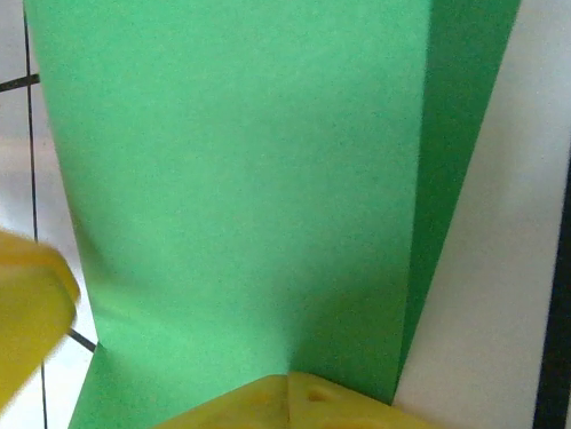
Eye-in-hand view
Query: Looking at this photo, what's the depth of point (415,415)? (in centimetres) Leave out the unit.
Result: 7.6
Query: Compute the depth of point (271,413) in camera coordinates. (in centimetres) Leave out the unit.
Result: 7.2
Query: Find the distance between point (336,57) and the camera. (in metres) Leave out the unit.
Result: 0.075
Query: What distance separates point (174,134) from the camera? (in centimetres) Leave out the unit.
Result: 10.5
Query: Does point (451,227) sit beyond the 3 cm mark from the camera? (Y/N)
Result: Y
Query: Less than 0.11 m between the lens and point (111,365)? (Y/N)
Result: N
